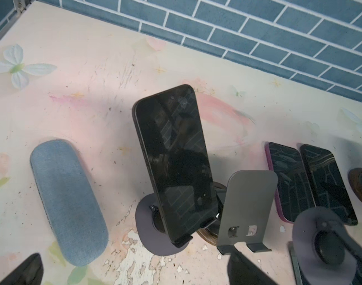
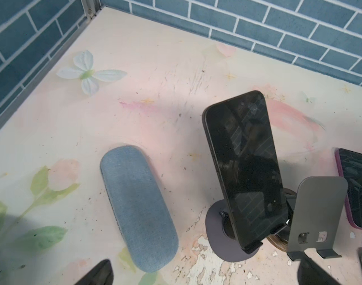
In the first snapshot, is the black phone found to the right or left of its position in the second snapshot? left
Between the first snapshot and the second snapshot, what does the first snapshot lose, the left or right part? left
